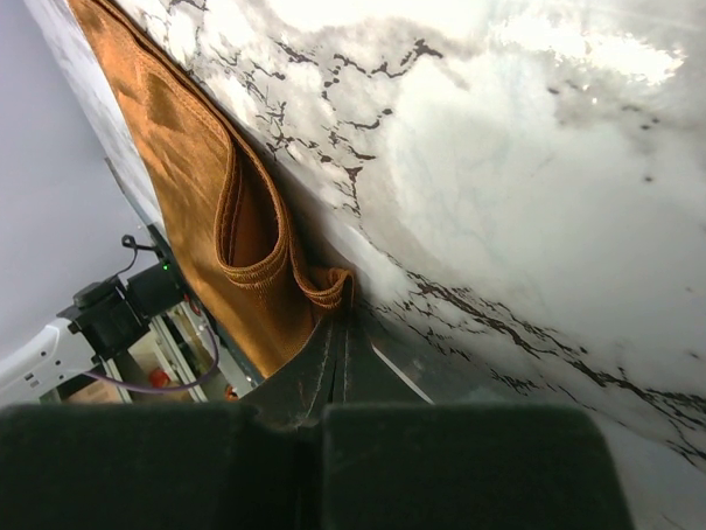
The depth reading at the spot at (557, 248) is 2.5 in.
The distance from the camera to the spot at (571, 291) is 2.6 in.
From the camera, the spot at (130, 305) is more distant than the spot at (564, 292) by 20.1 in.
